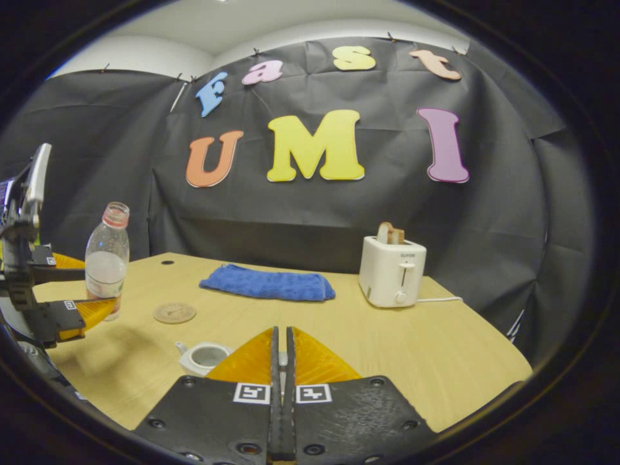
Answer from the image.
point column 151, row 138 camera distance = 82.7 centimeters
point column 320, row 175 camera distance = 67.1 centimeters
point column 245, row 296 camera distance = 46.6 centimeters
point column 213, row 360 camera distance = 17.6 centimeters
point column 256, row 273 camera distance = 58.8 centimeters
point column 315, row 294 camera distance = 46.8 centimeters
